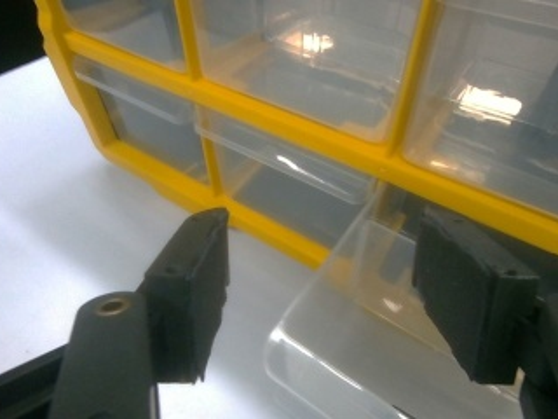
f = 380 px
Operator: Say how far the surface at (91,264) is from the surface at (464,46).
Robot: My estimate is 270 millimetres.
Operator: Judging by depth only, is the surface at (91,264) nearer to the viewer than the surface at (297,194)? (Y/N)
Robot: N
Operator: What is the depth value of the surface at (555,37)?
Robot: 118 millimetres from the camera.
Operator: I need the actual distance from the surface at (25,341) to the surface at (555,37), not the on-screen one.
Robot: Approximately 311 millimetres.
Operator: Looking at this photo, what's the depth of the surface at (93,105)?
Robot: Roughly 307 millimetres from the viewpoint.
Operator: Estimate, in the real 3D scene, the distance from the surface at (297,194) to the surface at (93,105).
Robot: My estimate is 190 millimetres.
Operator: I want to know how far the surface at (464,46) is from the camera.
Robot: It's roughly 131 millimetres from the lens.
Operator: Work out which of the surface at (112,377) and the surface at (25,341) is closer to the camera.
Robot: Closer: the surface at (112,377)
